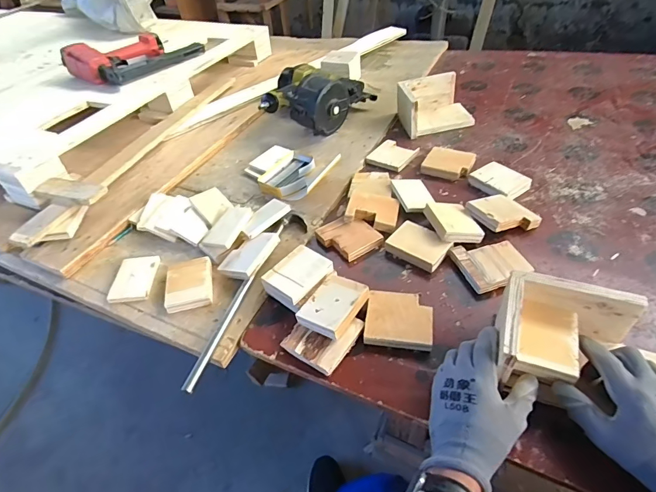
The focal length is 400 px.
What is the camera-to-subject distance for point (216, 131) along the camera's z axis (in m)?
0.978

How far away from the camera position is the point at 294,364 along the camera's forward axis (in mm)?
540

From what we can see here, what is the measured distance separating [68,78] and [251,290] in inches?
34.38

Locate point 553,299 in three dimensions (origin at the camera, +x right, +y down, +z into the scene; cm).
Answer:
(27.7, 6.5, 49.2)

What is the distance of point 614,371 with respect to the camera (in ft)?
1.393

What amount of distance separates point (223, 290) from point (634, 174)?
769 mm

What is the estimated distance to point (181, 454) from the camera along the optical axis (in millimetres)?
1077

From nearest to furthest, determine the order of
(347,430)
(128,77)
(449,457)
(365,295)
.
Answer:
1. (449,457)
2. (365,295)
3. (128,77)
4. (347,430)

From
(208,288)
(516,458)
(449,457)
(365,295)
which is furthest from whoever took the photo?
(208,288)

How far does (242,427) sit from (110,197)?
70.8cm

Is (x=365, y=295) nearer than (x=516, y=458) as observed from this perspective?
No

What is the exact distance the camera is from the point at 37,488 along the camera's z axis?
1.022 m

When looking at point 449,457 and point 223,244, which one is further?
point 223,244

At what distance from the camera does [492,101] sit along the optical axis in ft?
3.225

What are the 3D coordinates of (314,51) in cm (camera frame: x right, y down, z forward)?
(-4.3, -62.9, 127.4)

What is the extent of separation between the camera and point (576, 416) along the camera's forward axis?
0.435m

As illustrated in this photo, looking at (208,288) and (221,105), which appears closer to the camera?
(208,288)

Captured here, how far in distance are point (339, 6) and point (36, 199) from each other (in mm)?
1878

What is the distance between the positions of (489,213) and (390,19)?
1947mm

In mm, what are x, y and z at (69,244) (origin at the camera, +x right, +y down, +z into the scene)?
(-477, -3, 722)

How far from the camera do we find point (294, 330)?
56.4 centimetres

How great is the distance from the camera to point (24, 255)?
0.715 meters

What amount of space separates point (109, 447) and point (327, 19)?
2170mm
